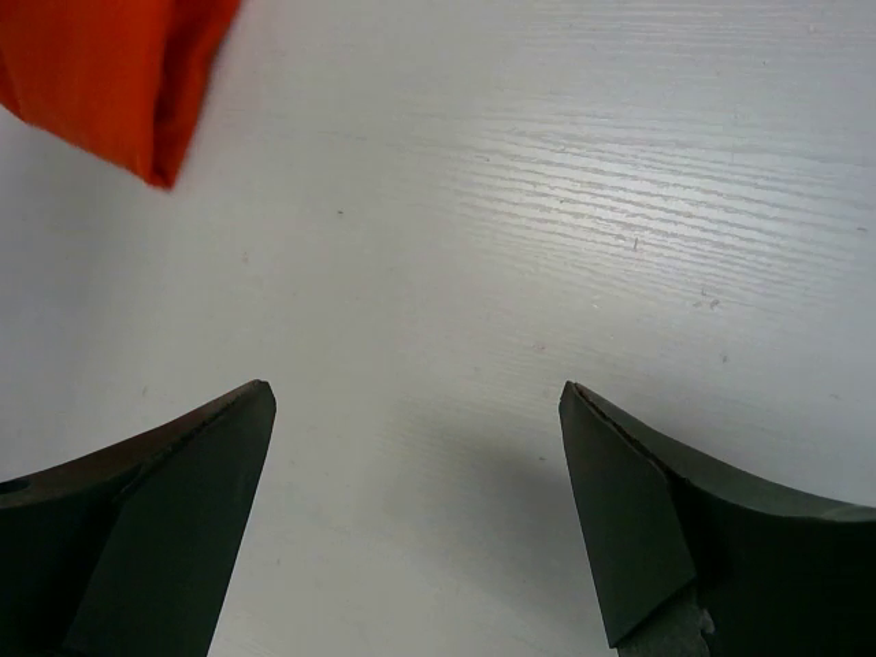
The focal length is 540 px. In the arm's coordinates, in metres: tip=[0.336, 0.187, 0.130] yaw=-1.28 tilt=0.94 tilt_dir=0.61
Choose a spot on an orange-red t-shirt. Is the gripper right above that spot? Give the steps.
Orange-red t-shirt: at (108, 67)
Spot straight below the gripper: (521, 369)
Offset right in the picture ~ -0.214 m
Offset up in the picture ~ 0.160 m
Picture right, in the arm's axes = (cos(yaw), sin(yaw)) = (cos(-1.28), sin(-1.28)) = (0.287, -0.958)
Picture up, in the arm's axes = (-sin(yaw), cos(yaw)) = (0.958, 0.287)
Move = offset right * picture right + offset up * picture up = -0.214 * (0.287, -0.958) + 0.160 * (0.958, 0.287) = (0.092, 0.251) m
New position = tip + move = (0.336, 0.187) + (0.092, 0.251) = (0.428, 0.438) m
Length of the move = sqrt(0.092**2 + 0.251**2) = 0.267 m
Lined up (within 0.02 m)? 0.267 >= 0.02, so no
